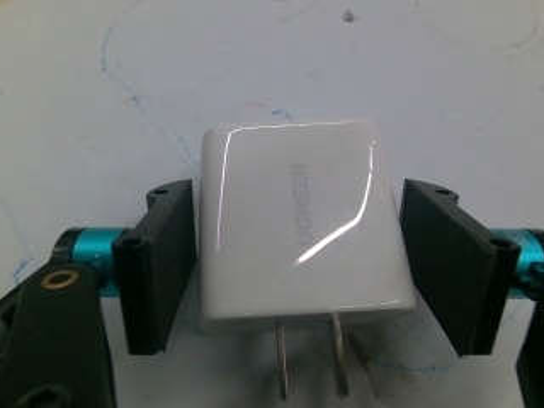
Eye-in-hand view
Find the distance between point column 107, row 235 and the camera. Measure in inches. 3.0in
Locate the white charger with one point. column 300, row 226
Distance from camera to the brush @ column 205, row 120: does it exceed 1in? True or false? I don't see the brush anywhere in the frame.
Camera distance of point column 17, row 147? Measure in inches. 4.8in
